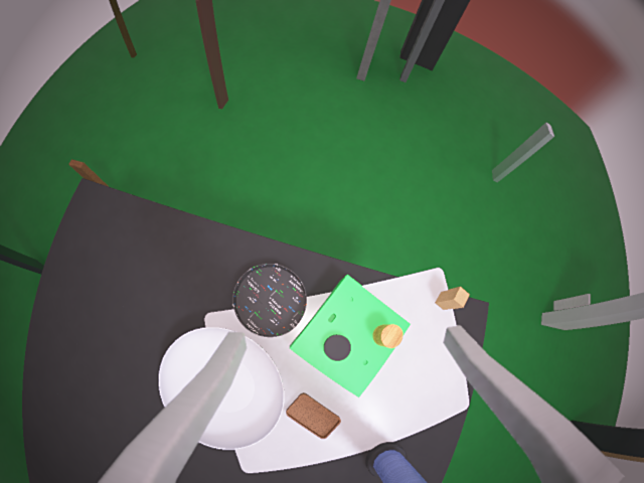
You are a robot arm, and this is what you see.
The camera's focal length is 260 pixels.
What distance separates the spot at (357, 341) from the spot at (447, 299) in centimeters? 21.3 centimeters
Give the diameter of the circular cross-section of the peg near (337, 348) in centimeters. 4.7 centimeters
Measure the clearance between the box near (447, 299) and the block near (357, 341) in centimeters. 10.1 centimeters
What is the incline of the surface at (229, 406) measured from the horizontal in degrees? 0°
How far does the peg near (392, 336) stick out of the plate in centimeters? 4.6 centimeters
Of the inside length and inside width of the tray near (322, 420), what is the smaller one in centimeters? 5.4 centimeters
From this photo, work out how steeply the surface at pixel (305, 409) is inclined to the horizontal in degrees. 0°
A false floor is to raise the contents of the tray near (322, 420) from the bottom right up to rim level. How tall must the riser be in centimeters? 1.1 centimeters
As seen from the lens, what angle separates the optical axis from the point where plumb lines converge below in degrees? 19°
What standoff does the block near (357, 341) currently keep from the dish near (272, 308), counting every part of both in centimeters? 1.3 centimeters
